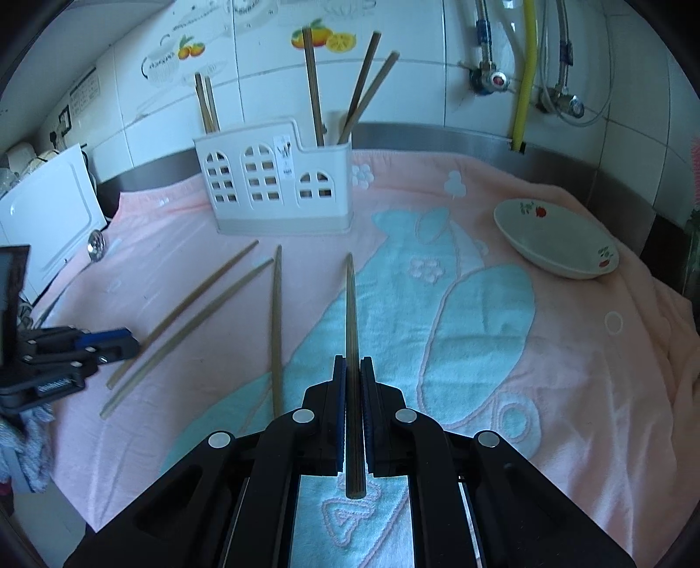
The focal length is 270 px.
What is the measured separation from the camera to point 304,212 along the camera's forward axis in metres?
0.301

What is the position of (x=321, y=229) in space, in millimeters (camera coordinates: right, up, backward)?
(-33, 82, -314)

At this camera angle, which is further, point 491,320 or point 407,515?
point 491,320

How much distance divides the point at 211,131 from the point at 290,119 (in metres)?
0.140

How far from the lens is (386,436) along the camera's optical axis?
6.9 centimetres

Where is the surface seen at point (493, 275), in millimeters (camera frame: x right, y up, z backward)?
(149, 23, -249)

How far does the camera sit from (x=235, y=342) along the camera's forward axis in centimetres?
20.3

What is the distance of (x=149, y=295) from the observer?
25.2 cm

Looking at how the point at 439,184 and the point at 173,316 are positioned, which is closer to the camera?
the point at 173,316

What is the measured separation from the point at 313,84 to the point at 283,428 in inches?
9.76

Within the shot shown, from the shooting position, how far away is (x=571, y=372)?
0.155 meters

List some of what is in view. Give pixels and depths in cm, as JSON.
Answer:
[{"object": "pink towel", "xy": [569, 350], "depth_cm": 16.9}, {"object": "bowl", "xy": [556, 240], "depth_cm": 27.7}, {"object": "white holder", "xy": [276, 188], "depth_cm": 28.3}]

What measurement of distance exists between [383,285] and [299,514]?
0.644ft

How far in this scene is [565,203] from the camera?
30.1 cm

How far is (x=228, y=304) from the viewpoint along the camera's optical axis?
0.235 metres

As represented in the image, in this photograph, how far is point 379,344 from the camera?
19.6 centimetres

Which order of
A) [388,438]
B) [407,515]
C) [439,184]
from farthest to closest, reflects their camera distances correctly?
[439,184] → [407,515] → [388,438]

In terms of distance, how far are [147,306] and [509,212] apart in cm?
46.7
